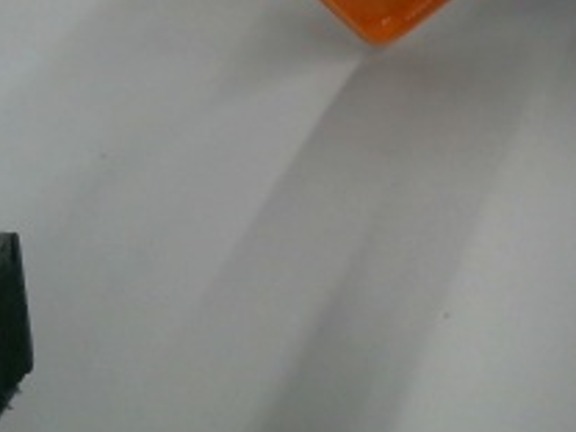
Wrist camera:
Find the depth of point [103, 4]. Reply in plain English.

From the look of it, point [103, 4] is 9.5 inches from the camera.

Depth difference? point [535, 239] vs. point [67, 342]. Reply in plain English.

Point [535, 239] is more remote from the camera than point [67, 342] by 1.1 inches.

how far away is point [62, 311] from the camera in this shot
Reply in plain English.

The scene depth at point [62, 311] is 7.2 inches.

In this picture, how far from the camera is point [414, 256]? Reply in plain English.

Measured from the camera, point [414, 256] is 7.9 inches away.

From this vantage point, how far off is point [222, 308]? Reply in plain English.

The camera sees point [222, 308] at a depth of 7.3 inches.

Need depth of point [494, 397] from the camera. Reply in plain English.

Relative to the camera, point [494, 397] sits at a depth of 7.1 inches.

